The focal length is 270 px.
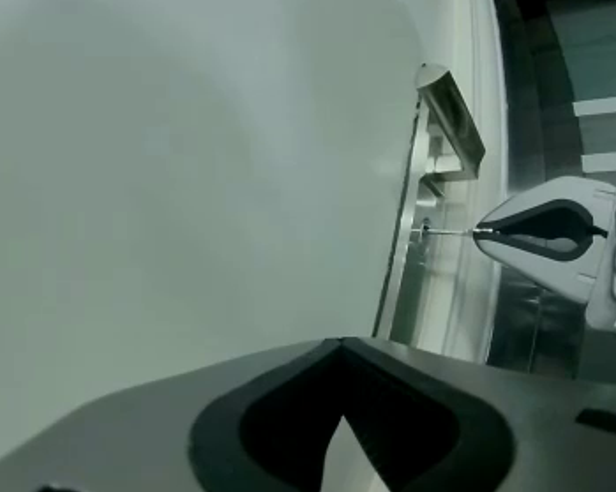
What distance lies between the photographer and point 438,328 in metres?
0.257

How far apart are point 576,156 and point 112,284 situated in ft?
2.850

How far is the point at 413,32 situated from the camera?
0.237m

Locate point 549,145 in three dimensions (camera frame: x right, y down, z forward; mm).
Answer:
(634, -250, 497)

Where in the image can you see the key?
[449,231]

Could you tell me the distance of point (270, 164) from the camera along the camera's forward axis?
0.142 metres

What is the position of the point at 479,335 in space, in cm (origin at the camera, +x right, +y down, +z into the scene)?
(20.7, 11.8, 28.5)

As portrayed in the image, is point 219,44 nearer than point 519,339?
Yes

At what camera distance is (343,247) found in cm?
18.8

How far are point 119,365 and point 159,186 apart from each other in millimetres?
80

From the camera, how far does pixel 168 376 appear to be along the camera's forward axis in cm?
11.6

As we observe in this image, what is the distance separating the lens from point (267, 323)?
150 mm

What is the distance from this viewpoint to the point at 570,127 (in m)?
0.465

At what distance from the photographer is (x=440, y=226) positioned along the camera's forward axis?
266mm

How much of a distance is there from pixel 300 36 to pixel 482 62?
38.2 centimetres

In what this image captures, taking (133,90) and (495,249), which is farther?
(495,249)

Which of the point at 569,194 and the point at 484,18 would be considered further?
the point at 484,18

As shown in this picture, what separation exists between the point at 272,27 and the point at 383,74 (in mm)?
122
